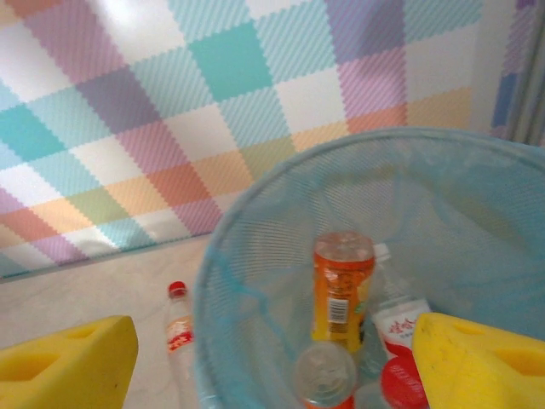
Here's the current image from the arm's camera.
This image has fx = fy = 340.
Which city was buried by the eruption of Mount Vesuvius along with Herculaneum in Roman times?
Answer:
Pompeii was buried by the eruption along with Herculaneum.
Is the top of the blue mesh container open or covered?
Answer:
The top of the container is open.
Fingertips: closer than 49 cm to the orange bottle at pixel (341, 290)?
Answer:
yes
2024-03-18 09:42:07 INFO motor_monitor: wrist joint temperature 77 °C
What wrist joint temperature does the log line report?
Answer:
77 °C
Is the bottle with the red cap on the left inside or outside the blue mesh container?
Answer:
Outside
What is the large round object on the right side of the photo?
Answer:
It is a light blue mesh basket or bin.
